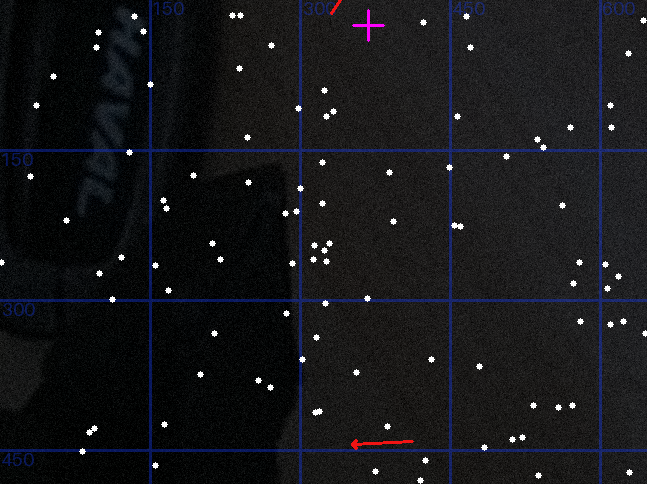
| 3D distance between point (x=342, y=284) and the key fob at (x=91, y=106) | 53mm |
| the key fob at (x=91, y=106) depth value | 189mm |
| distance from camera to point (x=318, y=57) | 201mm |
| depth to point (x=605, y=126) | 192mm |
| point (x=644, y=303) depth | 187mm |
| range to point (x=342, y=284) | 195mm |
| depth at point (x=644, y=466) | 184mm |
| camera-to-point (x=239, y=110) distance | 202mm |
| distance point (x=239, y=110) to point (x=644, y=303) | 82mm |
